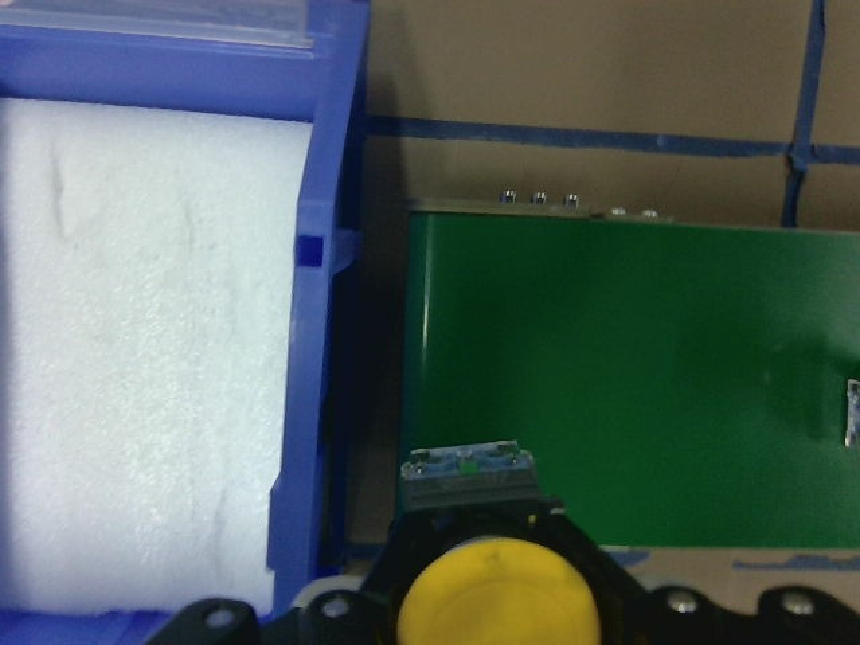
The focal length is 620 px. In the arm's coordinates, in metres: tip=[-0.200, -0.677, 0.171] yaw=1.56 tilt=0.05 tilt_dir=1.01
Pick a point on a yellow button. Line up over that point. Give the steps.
Yellow button: at (497, 590)
Spot straight below the gripper: (451, 419)
Gap right in the image ≈ -0.001 m
Gap up in the image ≈ 0.012 m (as if seen from straight overhead; perspective puts the point's pixel below the landing spot)
Image right, in the arm's axes = (cos(yaw), sin(yaw)) = (cos(1.56), sin(1.56)) = (0.011, 1.000)
Image up, in the arm's axes = (-sin(yaw), cos(yaw)) = (-1.000, 0.011)
Move = gap right × image right + gap up × image up = -0.001 × (0.011, 1.000) + 0.012 × (-1.000, 0.011) = (-0.012, -0.001) m
New position = tip + move = (-0.200, -0.677) + (-0.012, -0.001) = (-0.212, -0.678) m
Distance to move = √((-0.012)² + (-0.001)²) = 0.012 m
Lined up to begin with (within 0.02 m)? 0.012 < 0.02, so yes
